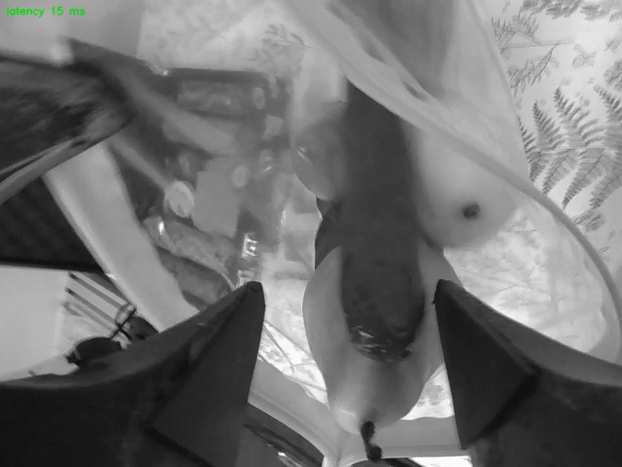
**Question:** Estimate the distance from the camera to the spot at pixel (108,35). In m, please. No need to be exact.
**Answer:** 0.72 metres

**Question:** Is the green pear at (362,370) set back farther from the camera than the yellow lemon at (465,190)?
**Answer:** No

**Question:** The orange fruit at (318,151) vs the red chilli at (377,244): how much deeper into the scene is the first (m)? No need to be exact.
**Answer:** 0.04 metres

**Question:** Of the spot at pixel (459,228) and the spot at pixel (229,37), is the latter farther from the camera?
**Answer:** Yes

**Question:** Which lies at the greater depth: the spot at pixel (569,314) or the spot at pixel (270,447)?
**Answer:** The spot at pixel (270,447)

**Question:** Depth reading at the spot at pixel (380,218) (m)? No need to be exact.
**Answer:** 0.14 metres

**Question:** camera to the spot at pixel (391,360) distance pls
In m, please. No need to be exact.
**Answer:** 0.13 metres

